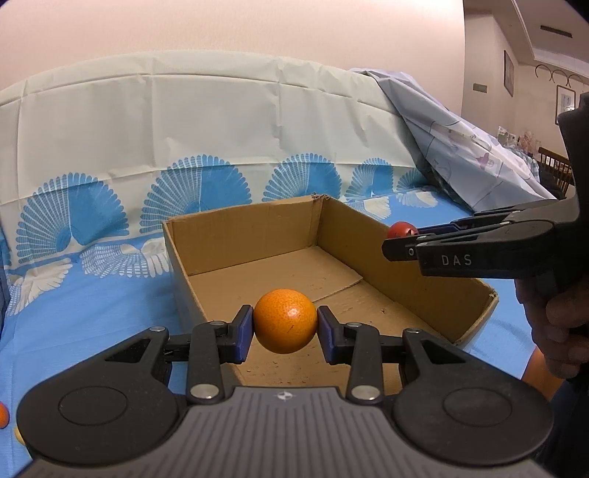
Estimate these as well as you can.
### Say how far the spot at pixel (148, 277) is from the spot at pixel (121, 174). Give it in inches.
9.0 inches

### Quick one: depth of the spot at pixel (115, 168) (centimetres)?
46.4 centimetres

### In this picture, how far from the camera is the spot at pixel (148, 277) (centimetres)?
43.9 centimetres

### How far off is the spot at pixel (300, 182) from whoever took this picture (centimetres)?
73.8 centimetres

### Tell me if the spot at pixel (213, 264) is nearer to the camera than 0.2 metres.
no

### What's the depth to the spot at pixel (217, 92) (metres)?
0.550 metres

